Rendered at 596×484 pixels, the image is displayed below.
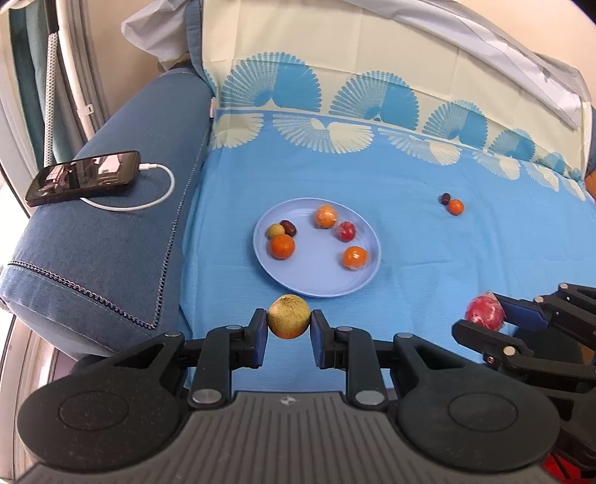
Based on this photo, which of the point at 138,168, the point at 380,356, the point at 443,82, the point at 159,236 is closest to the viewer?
the point at 380,356

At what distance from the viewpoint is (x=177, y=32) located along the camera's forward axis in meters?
0.52

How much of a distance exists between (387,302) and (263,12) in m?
0.71

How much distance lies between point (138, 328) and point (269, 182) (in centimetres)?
38.8

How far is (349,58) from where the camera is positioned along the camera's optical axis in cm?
59.5

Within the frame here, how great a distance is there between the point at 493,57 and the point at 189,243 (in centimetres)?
99.5

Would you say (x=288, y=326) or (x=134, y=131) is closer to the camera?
(x=288, y=326)

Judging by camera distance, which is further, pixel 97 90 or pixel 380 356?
pixel 97 90

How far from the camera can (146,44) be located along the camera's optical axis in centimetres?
50.6

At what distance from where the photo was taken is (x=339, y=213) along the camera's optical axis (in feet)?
1.59

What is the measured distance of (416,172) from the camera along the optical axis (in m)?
0.62

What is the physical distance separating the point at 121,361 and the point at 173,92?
60.7 cm

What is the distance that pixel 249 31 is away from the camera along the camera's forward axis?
1.746 ft

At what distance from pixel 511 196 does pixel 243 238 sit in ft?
2.49

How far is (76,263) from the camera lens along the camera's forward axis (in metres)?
0.21

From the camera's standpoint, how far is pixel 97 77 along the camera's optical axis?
679mm

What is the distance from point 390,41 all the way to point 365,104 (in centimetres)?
20.6

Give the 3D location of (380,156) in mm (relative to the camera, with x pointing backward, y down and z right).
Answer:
(-648, -231, 225)

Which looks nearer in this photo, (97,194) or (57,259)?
(57,259)

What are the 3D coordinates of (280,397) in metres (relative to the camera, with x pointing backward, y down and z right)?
(-0.061, 0.037, -0.003)

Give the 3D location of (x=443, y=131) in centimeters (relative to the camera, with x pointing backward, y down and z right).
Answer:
(-73.3, -37.4, 48.8)

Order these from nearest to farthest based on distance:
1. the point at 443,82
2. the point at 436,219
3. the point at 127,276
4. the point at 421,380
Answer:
the point at 421,380, the point at 127,276, the point at 436,219, the point at 443,82

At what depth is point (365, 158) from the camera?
0.64 metres
